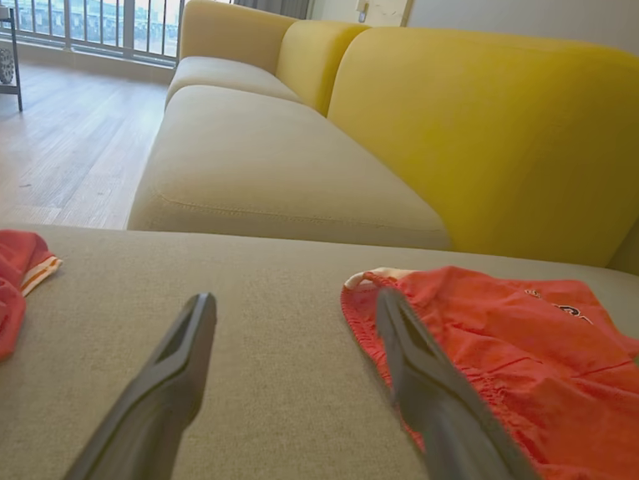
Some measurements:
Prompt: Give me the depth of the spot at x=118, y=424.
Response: 64 millimeters.

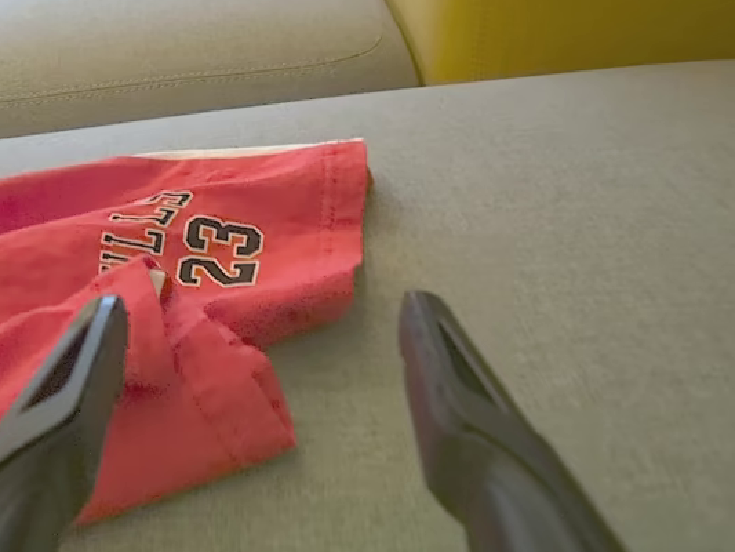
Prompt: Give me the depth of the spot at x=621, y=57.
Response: 573 millimeters.

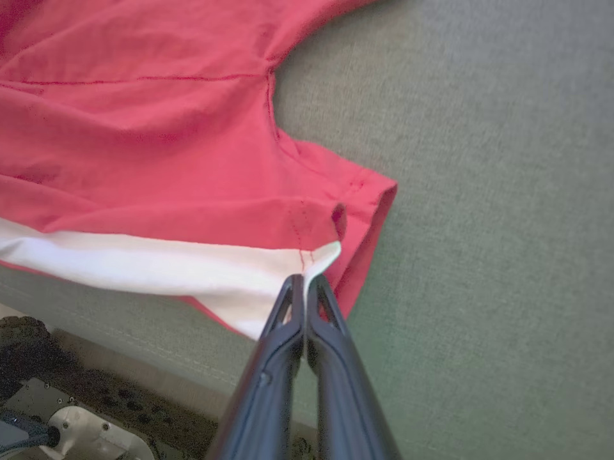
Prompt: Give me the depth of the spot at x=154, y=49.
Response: 212 millimeters.

